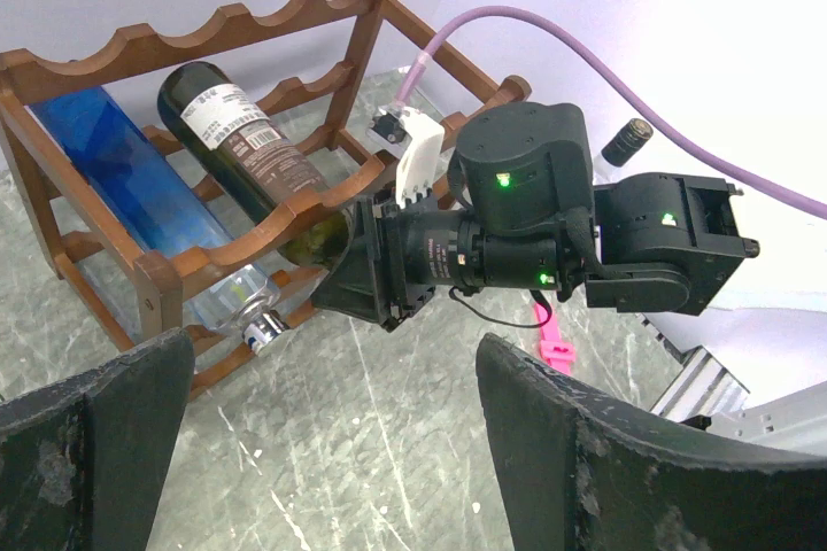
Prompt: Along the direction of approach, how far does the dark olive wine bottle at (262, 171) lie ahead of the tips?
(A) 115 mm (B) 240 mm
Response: (B)

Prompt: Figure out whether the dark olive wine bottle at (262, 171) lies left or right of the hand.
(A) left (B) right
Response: (A)

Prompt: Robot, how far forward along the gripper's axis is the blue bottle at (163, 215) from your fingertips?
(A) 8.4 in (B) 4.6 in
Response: (A)

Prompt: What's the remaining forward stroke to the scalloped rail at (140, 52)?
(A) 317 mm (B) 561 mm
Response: (A)

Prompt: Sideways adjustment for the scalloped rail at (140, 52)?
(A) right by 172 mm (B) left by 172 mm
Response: (B)

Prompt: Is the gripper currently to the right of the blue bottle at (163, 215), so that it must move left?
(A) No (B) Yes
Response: (B)

